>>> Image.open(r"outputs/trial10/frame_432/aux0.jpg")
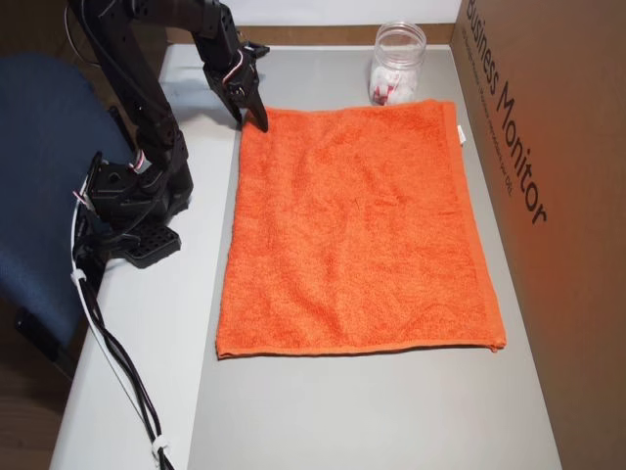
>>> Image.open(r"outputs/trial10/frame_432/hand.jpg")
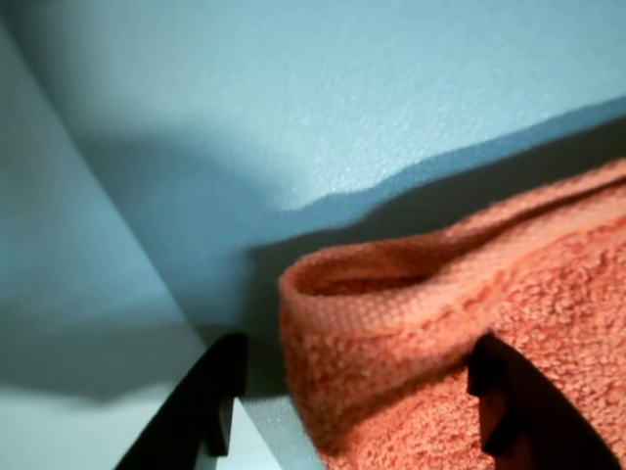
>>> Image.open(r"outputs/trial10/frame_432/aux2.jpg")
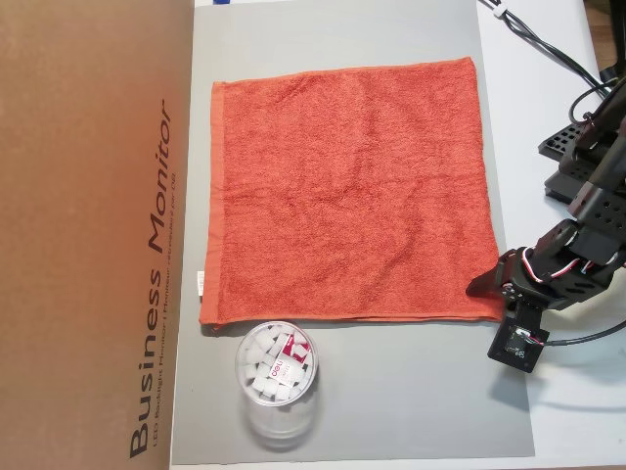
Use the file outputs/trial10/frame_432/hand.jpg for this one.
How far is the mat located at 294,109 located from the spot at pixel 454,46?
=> 2.9 cm
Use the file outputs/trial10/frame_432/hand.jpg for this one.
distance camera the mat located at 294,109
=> 11.0 cm
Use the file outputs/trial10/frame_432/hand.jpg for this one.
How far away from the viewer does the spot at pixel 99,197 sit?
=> 11.7 cm
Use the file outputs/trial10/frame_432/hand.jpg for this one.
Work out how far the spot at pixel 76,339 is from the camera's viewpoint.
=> 13.2 cm
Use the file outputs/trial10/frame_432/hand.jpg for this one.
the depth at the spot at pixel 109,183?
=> 11.6 cm
